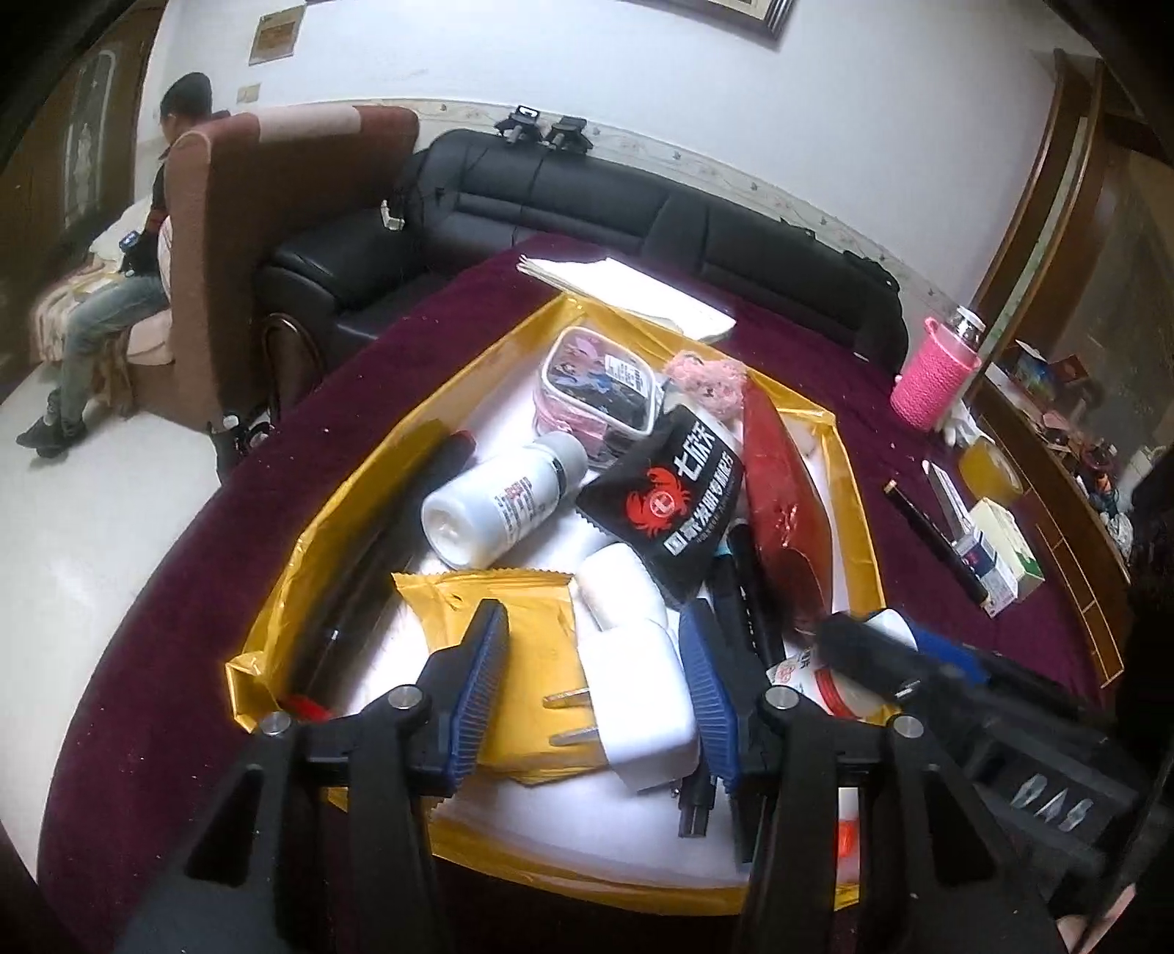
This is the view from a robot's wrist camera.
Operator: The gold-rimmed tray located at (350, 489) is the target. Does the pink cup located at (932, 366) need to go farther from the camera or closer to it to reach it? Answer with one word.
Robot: closer
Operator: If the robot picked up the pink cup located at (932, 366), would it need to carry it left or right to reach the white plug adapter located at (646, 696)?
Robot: left
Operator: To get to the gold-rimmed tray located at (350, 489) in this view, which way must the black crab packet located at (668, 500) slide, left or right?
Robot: left
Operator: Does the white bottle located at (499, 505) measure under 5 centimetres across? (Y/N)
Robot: Y
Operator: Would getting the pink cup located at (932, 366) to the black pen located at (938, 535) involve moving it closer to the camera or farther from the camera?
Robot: closer
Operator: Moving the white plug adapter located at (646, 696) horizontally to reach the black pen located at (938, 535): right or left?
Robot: right
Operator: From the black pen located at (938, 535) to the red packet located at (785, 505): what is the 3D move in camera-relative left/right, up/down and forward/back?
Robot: left by 20.6 centimetres, up by 2.8 centimetres, back by 10.9 centimetres
